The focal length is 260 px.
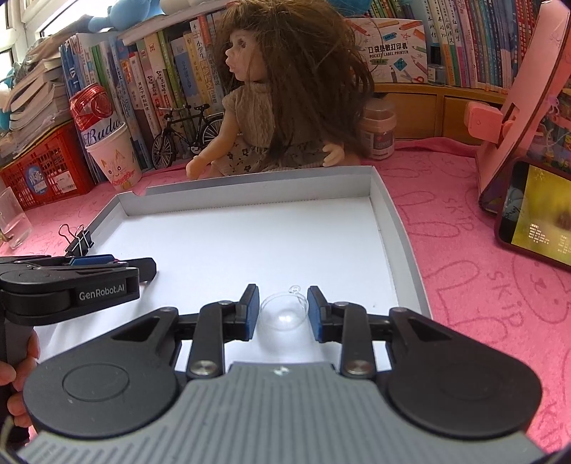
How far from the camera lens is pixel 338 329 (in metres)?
0.094

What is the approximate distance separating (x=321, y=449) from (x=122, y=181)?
17.68 inches

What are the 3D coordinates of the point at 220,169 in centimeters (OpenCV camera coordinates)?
(-7.4, -7.0, 30.9)

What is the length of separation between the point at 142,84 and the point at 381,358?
1.582 ft

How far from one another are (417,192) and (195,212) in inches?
9.51

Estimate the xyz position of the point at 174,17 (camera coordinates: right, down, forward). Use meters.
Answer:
(-0.164, -0.318, 0.284)

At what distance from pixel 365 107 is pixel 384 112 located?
0.090 ft

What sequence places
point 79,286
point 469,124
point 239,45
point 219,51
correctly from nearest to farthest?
point 79,286 < point 469,124 < point 239,45 < point 219,51

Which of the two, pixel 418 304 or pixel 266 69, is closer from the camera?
pixel 418 304

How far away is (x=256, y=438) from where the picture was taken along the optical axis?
0.036 m

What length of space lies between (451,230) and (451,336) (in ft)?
0.587

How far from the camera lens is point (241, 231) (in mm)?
243

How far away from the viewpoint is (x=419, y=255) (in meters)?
0.193

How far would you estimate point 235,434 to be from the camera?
36 millimetres

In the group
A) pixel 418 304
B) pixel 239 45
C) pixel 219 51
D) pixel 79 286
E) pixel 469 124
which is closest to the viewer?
pixel 79 286

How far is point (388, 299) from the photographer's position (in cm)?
16.5

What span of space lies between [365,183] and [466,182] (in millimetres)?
140

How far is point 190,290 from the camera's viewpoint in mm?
196

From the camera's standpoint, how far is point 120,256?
24.1 centimetres

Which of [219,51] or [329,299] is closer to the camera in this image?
[329,299]

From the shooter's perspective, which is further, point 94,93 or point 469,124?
point 94,93

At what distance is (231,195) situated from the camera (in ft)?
0.889

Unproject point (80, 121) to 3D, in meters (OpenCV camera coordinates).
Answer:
(-0.304, -0.159, 0.293)
